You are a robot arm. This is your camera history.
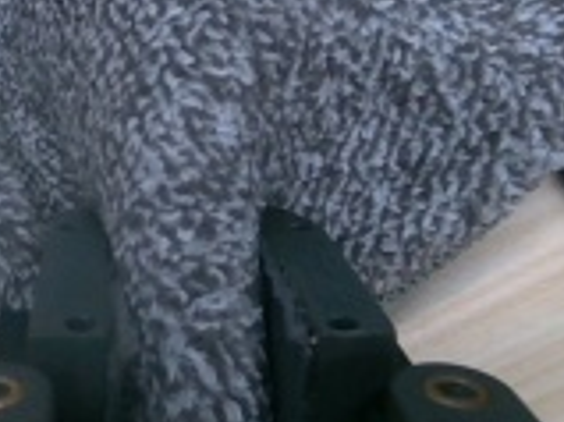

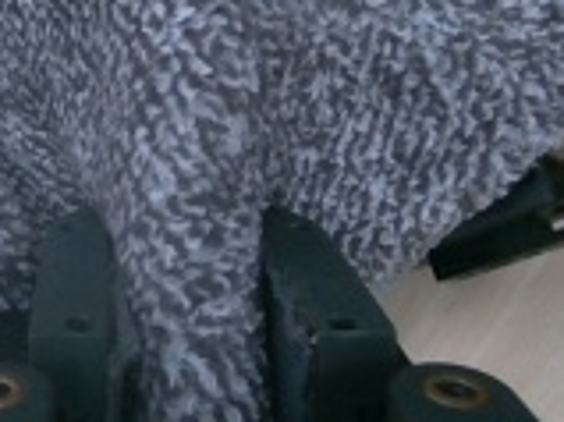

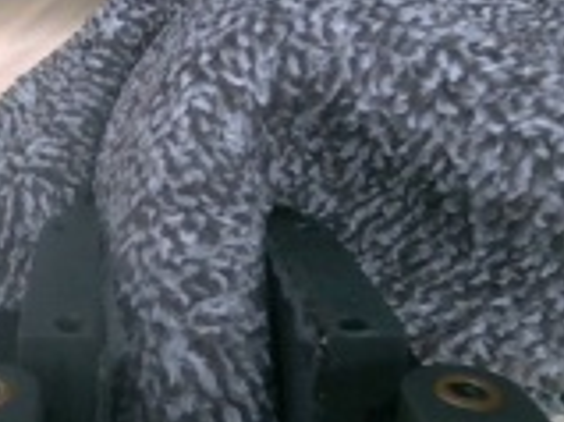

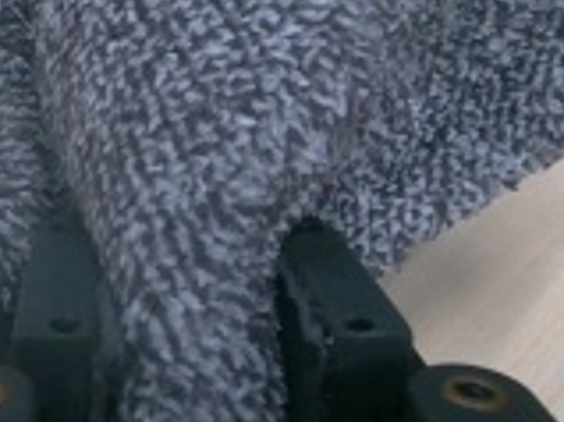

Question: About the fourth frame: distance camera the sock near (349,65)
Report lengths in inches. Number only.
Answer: 3.7

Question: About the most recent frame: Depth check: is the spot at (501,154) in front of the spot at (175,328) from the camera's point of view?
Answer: no

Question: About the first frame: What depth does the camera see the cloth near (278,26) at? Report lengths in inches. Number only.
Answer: 3.5

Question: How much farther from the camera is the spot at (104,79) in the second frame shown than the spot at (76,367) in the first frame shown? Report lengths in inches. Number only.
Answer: 0.9

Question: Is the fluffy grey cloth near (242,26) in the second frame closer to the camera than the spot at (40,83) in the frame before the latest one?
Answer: yes

